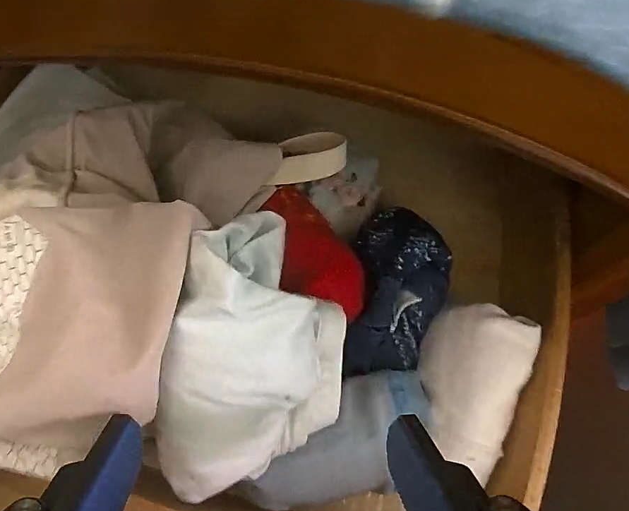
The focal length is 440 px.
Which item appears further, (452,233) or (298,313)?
(452,233)

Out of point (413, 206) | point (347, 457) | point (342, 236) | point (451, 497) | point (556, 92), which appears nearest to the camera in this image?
point (451, 497)

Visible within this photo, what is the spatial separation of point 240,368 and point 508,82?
11.6cm

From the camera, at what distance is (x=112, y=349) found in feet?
0.35

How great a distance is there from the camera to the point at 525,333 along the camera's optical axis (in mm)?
187

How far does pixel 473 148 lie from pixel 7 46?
294 mm

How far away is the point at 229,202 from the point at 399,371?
0.12 metres

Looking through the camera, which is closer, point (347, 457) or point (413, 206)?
point (347, 457)

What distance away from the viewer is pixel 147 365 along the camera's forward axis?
4.28 inches

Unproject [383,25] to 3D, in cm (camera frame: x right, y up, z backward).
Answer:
(2.0, 6.2, -10.5)

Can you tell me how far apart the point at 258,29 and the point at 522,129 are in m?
0.09

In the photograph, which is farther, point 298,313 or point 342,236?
point 342,236

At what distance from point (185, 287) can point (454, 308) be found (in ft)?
0.47

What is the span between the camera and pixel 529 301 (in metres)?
0.22

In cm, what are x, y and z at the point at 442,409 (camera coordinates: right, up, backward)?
(6.2, -7.1, -18.9)

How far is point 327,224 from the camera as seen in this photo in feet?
0.68

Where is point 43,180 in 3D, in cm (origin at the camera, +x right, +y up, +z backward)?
(-11.1, 3.5, -15.4)

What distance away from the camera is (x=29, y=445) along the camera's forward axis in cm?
10.3

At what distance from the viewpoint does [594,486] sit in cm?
24.7

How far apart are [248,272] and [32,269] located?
2.72 inches

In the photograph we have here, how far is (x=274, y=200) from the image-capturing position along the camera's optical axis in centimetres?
20.0

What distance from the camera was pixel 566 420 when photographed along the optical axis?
0.32m

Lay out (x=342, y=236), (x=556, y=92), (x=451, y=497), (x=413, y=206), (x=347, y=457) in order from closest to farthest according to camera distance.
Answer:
(x=451, y=497)
(x=556, y=92)
(x=347, y=457)
(x=342, y=236)
(x=413, y=206)
